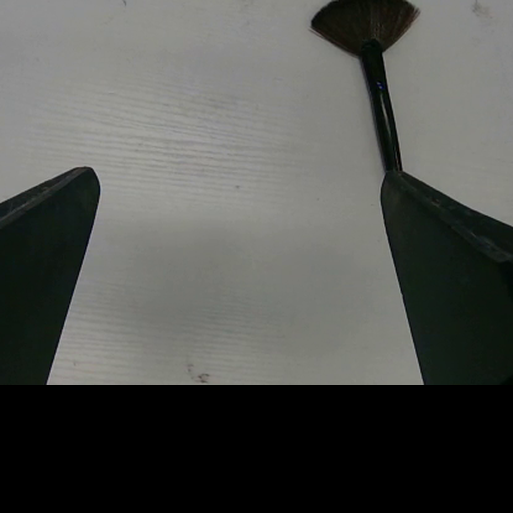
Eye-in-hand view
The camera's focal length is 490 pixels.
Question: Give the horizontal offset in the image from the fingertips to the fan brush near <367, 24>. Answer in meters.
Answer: Right 0.089 meters

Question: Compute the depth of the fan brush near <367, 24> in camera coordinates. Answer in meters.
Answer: 0.369 meters

